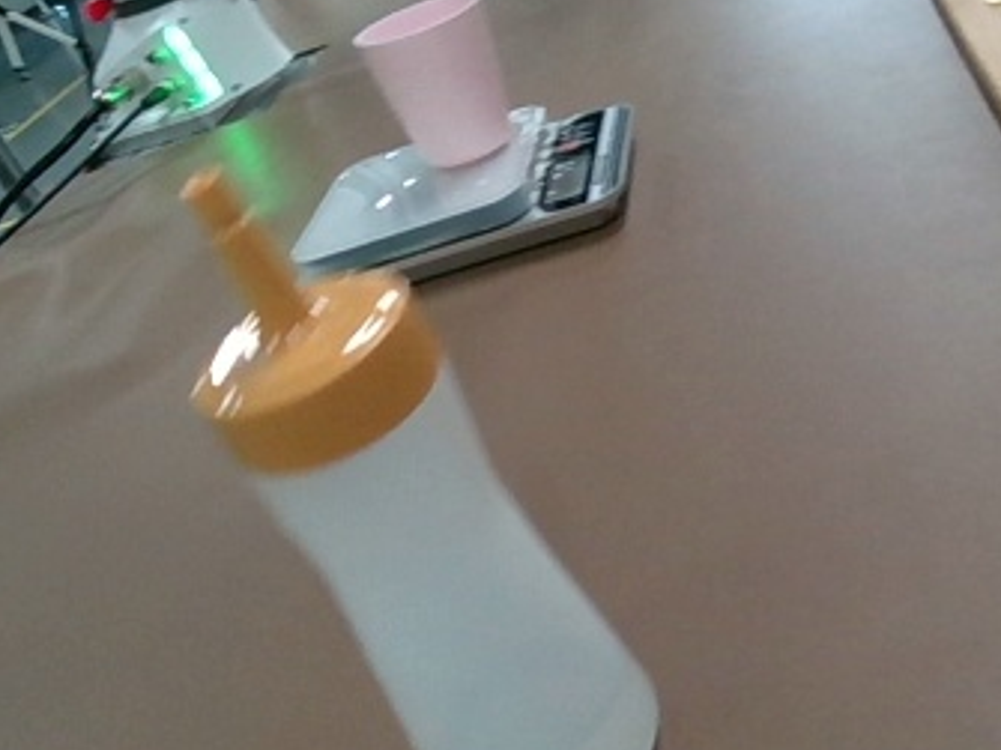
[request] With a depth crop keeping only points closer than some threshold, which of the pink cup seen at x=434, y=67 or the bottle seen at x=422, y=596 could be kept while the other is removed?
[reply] the bottle
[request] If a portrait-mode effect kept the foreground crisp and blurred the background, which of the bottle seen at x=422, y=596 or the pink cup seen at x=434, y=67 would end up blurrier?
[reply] the pink cup
